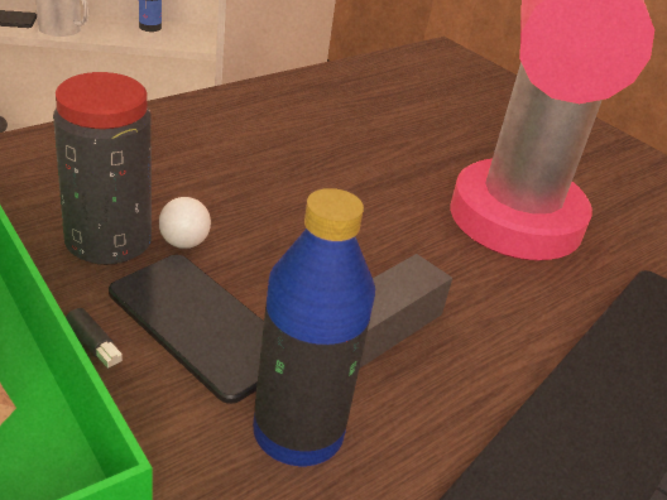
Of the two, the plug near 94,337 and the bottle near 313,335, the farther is the plug.
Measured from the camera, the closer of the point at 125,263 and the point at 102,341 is the point at 102,341.
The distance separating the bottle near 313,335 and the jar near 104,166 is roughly 231mm.
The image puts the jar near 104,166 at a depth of 563mm.
